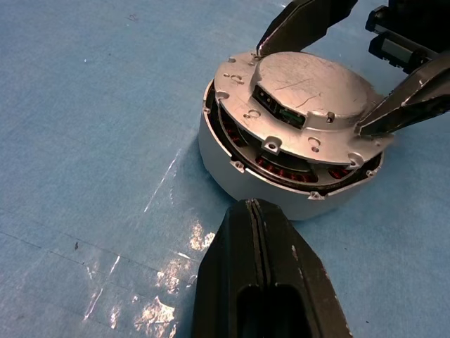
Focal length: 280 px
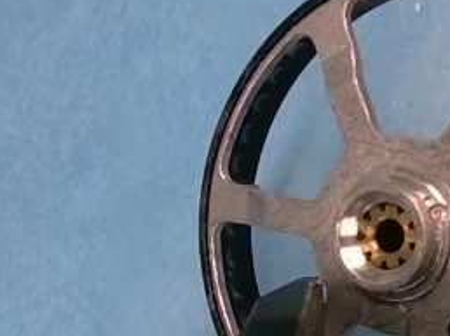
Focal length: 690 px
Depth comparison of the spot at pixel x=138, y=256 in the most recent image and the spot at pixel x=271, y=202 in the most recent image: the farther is the spot at pixel x=138, y=256 in the most recent image.
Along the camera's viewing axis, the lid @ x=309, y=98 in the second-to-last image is 0.114 meters out.
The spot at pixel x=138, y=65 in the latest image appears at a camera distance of 0.198 meters.
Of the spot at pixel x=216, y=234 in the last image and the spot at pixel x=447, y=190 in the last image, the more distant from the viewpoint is the spot at pixel x=216, y=234 in the last image.
